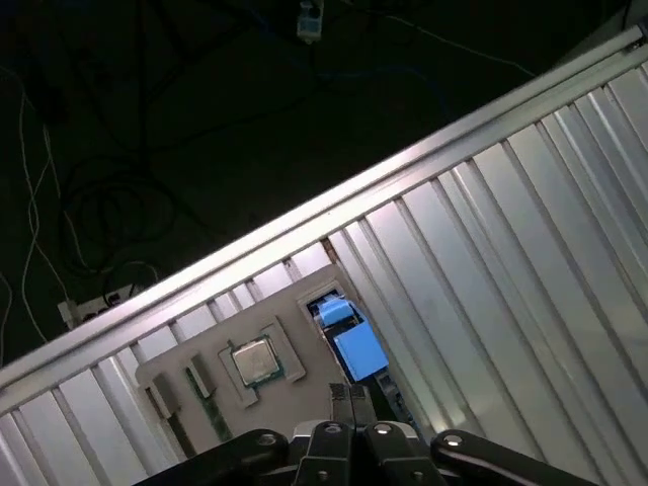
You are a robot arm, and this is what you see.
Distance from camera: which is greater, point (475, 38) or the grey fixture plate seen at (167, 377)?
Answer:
point (475, 38)
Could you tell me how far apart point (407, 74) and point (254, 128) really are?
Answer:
approximately 0.502 metres
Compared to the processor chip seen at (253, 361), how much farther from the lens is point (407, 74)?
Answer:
approximately 0.891 metres
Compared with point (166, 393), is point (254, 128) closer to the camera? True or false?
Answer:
false
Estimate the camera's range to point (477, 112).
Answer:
approximately 0.384 metres
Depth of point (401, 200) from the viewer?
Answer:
approximately 0.381 metres
